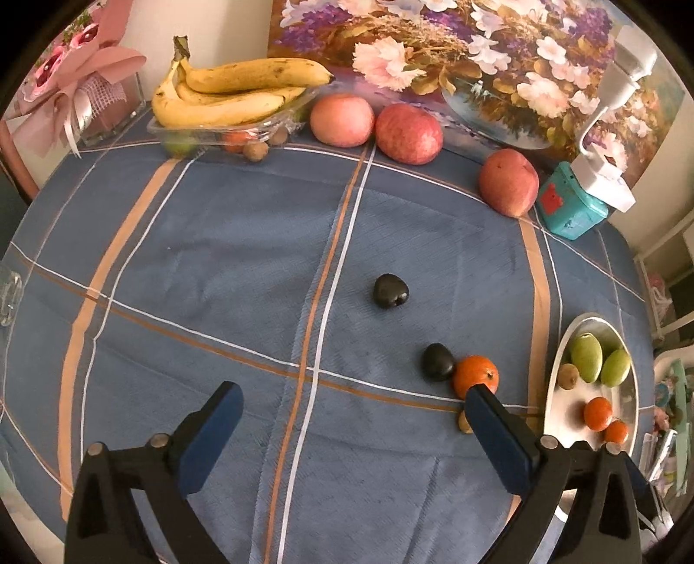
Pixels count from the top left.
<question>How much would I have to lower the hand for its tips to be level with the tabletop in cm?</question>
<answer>4.7 centimetres</answer>
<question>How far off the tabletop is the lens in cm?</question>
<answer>18.1 centimetres</answer>
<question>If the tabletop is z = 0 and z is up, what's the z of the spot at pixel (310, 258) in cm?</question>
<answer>0.0 centimetres</answer>
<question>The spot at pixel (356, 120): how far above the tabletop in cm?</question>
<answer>3.6 centimetres</answer>
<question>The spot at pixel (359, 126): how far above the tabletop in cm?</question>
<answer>3.0 centimetres</answer>
